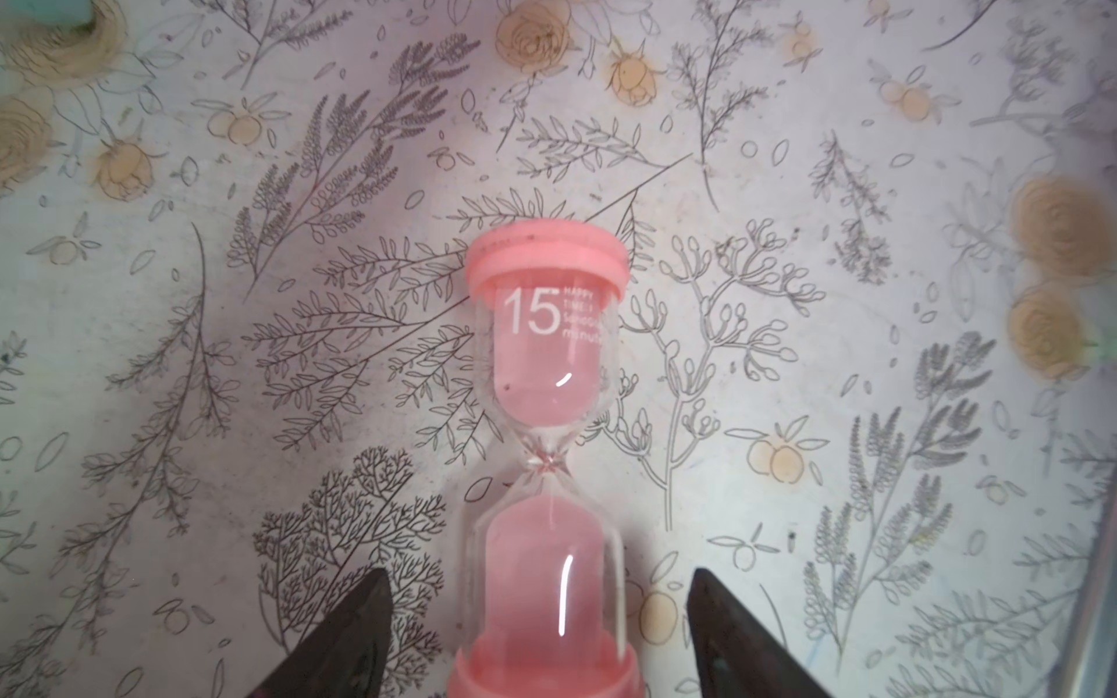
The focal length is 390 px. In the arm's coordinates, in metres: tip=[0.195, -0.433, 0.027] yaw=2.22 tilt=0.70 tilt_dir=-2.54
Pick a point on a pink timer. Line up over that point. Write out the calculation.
Pink timer: pixel (544, 270)
Going straight down, the gripper lands at: (543, 563)
Gap right in the picture ~ -0.001 m
Gap up in the picture ~ 0.070 m
Picture right, in the arm's axes = (cos(yaw), sin(yaw)) = (cos(2.22), sin(2.22)) = (-0.605, 0.797)
Picture up, in the arm's axes = (-sin(yaw), cos(yaw)) = (-0.797, -0.605)
Move = gap right * picture right + gap up * picture up = -0.001 * (-0.605, 0.797) + 0.070 * (-0.797, -0.605) = (-0.055, -0.043) m
New position = tip + move = (0.195, -0.433) + (-0.055, -0.043) = (0.140, -0.476) m
Length of the move = sqrt((-0.055)**2 + (-0.043)**2) = 0.070 m
Lined up before moving (within 0.02 m)? 0.070 >= 0.02, so no
